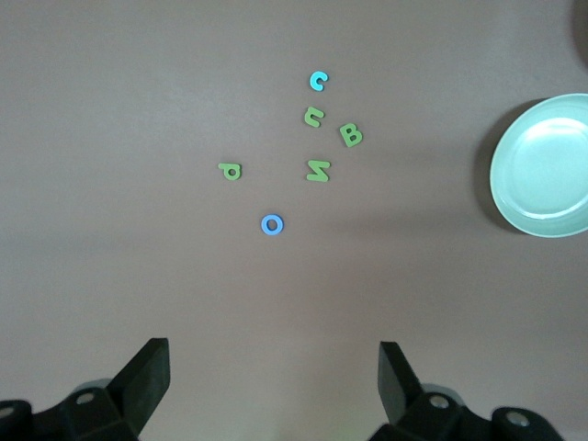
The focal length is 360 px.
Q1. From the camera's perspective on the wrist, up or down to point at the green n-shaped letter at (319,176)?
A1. up

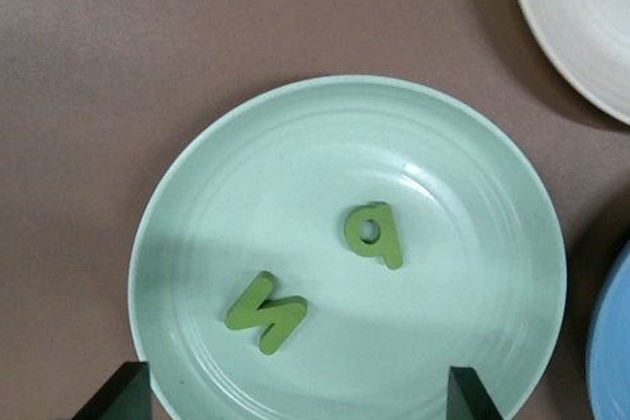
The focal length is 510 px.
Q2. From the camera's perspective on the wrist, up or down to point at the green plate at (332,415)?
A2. down

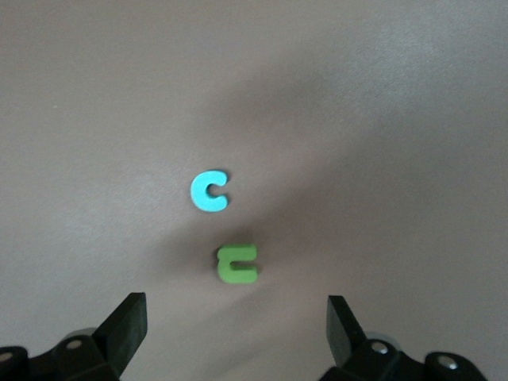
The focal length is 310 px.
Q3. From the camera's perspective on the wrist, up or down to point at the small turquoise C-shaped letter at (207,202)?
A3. up

